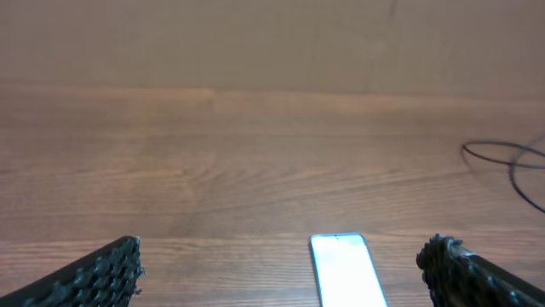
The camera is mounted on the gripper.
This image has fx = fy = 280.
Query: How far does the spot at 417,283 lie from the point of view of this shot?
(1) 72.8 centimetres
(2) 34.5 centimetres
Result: 2
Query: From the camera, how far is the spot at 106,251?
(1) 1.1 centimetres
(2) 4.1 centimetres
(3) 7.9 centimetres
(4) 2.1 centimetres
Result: 3
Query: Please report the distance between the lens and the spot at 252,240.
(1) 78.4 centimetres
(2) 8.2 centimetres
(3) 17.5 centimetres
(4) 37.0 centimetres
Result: 4
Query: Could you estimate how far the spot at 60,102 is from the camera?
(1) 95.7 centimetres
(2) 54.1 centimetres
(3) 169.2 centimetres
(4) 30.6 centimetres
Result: 2
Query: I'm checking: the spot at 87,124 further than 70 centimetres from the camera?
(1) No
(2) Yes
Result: 1
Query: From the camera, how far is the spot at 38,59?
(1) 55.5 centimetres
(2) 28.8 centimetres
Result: 1
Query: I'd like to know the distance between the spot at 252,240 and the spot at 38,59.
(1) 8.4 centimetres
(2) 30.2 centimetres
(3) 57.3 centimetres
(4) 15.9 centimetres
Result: 3
